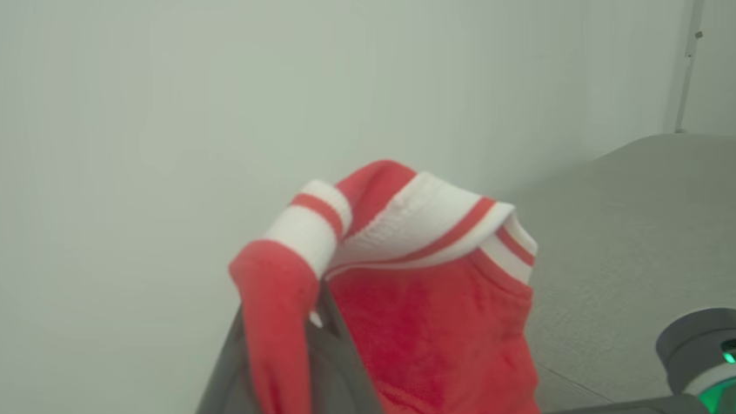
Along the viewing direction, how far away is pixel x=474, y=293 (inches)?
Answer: Estimated at 5.6 inches.
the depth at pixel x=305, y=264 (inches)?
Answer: It's 2.9 inches away.
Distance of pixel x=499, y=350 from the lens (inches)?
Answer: Close to 5.9 inches.
